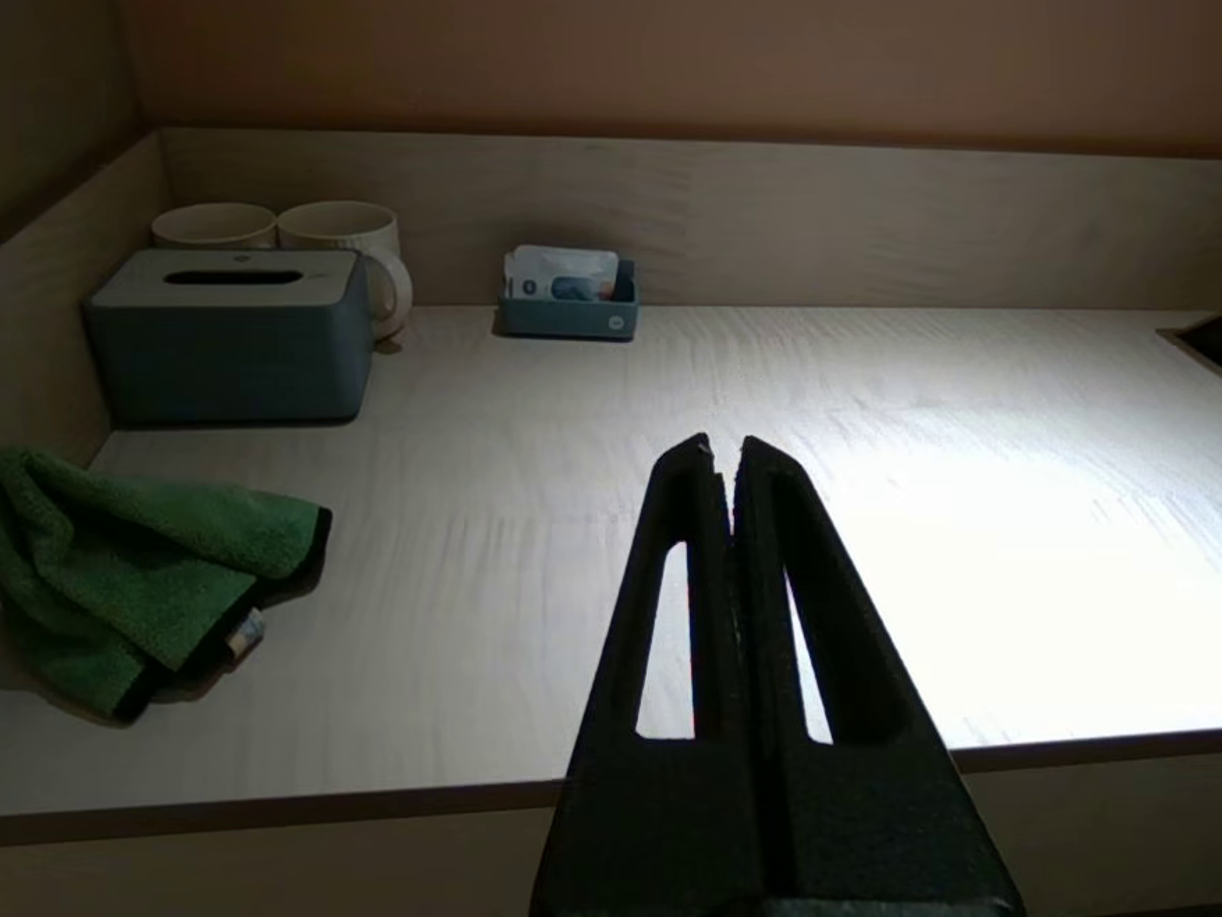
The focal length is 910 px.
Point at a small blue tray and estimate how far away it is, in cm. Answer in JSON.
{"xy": [532, 318], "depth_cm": 75.9}
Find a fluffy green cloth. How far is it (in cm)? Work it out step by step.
Pixel: (135, 562)
Edges: (110, 717), (154, 481)
Size in the image = √((154 − 110)² + (717 − 481)²) = 240 px
Actual size ≈ 10.8 cm
Distance = focal length × actual size ÷ size in the image = 910 × 10.8 ÷ 240 = 41.0 cm
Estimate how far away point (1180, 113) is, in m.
0.824
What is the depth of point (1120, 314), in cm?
89.7
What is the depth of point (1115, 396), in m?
0.744
